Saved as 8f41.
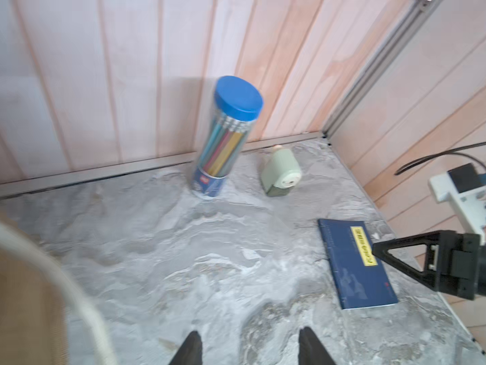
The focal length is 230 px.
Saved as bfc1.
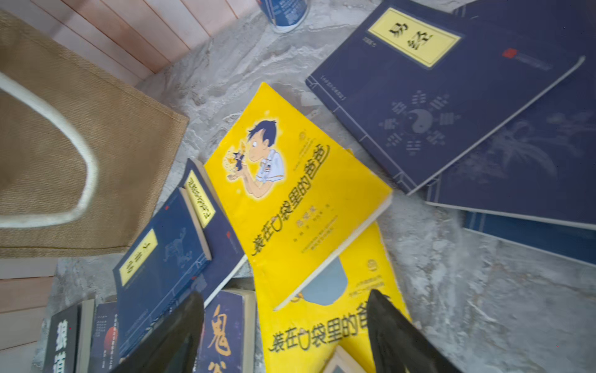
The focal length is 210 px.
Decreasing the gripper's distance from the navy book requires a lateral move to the right.
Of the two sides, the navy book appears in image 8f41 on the right.
